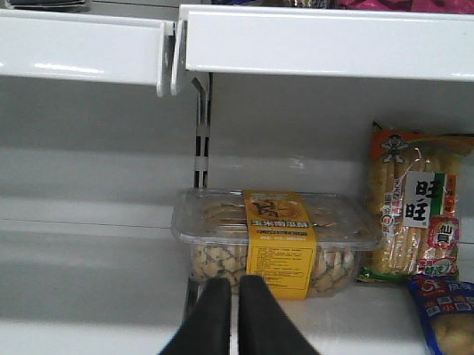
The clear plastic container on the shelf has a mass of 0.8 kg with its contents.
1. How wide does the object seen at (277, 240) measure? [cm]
7.2
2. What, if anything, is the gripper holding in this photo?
The gripper doesn't appear to be holding anything.
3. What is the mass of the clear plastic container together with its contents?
The container and its contents have a mass of 0.8 kg.
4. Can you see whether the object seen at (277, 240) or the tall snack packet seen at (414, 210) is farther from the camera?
tall snack packet
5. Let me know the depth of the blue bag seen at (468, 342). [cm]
41.2
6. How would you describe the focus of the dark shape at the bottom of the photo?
Blurry and out of focus
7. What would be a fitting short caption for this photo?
Packaged snacks on a white shelf
